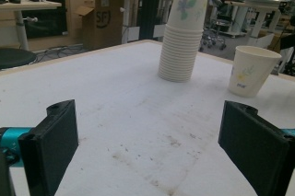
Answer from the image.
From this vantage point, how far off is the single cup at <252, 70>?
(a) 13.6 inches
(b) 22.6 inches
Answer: a
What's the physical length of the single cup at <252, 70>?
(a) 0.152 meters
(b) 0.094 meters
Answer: b
